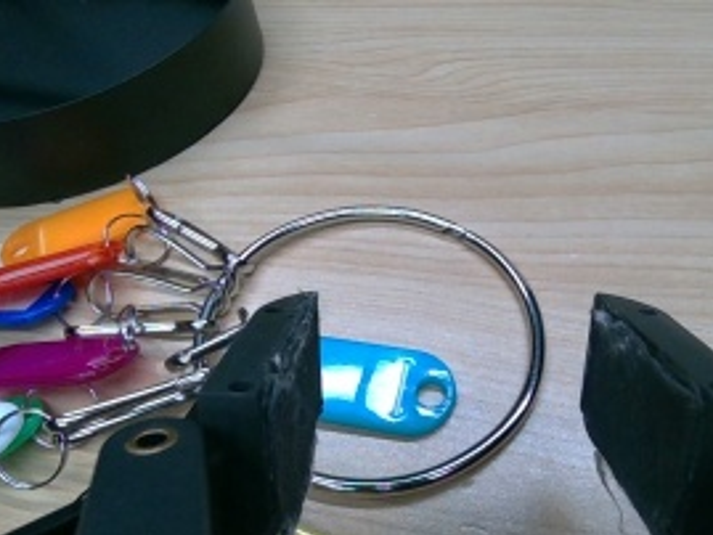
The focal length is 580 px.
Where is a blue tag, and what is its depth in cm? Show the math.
Pixel: (383, 388)
Opposite edges: (380, 434), (392, 344)
Apparent size = √((392 − 380)² + (434 − 344)²) = 91 px
Real size ≈ 2.2 cm
Depth = focal length × real size / apparent size = 580 × 2.2 / 91 = 14.0 cm
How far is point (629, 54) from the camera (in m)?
0.217
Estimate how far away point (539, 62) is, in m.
0.218
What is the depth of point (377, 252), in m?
0.165
